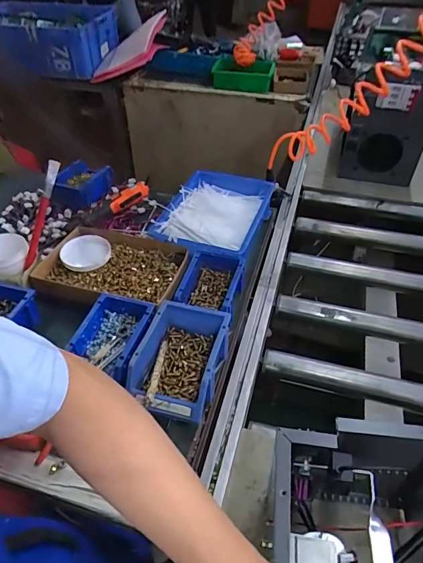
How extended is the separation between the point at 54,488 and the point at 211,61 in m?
1.666

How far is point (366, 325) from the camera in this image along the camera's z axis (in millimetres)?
819

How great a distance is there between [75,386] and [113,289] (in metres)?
0.480

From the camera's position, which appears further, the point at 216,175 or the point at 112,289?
the point at 216,175

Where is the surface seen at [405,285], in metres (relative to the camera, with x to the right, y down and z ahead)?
(0.438, 0.008, 0.915)

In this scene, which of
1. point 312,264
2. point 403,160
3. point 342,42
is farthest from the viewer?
point 342,42

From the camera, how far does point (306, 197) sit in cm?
115.1

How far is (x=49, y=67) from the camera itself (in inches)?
70.03

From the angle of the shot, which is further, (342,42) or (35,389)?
(342,42)

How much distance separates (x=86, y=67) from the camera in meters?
1.715

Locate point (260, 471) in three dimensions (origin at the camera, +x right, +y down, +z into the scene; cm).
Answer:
(7.0, 27.3, 58.1)

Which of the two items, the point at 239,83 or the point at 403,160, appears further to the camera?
the point at 239,83

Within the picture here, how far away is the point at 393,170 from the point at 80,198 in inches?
31.79

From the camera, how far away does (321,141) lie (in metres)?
1.109

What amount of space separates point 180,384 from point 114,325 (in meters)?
0.159

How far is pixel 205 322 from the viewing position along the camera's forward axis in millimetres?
687

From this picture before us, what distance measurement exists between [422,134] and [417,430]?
861 millimetres

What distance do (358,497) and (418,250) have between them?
676 millimetres

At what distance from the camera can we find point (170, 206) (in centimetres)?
91.0

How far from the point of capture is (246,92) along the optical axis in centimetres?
155.7

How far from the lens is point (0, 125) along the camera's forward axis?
191.8 cm

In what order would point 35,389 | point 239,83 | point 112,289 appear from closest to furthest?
point 35,389 < point 112,289 < point 239,83

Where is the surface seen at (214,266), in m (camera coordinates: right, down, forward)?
(0.006, -0.030, 0.809)
